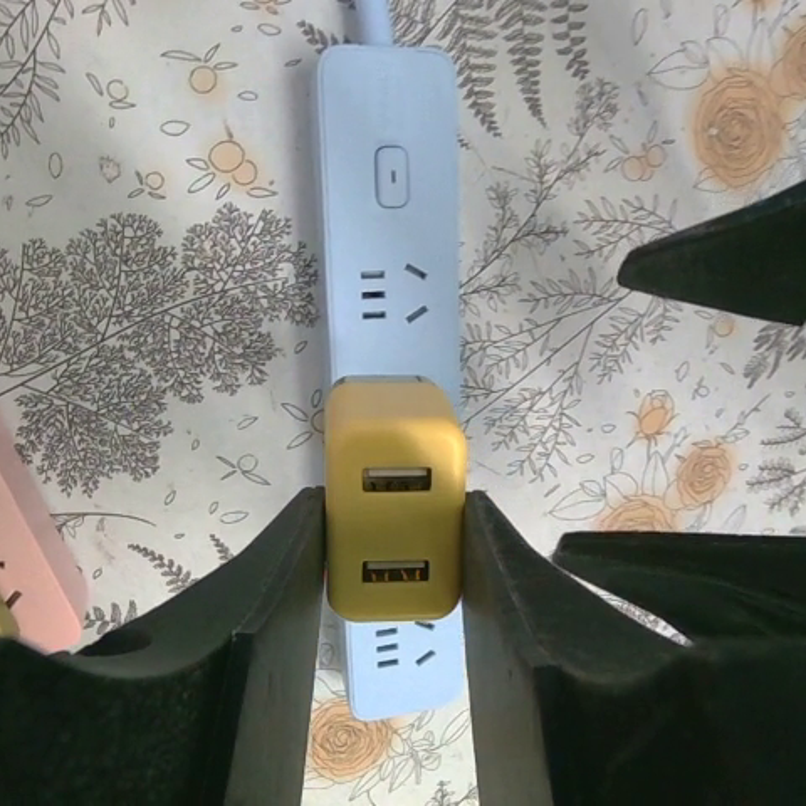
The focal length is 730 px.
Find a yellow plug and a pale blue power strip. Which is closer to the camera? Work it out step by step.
Yellow plug: at (395, 444), depth ≈ 12.8 cm
Pale blue power strip: at (385, 88), depth ≈ 21.7 cm
Compare the depths: 12.8 < 21.7
Closer to the camera: yellow plug
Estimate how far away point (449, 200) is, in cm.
22.9
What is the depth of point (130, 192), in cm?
23.0
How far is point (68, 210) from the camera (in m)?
0.227
